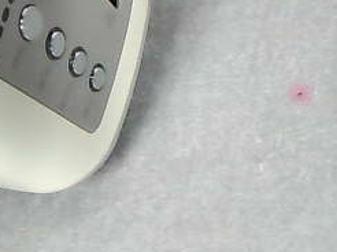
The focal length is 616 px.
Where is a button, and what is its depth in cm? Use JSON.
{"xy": [30, 23], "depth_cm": 25.1}
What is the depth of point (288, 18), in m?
0.346
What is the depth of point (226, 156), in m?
0.343
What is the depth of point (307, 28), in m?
0.341
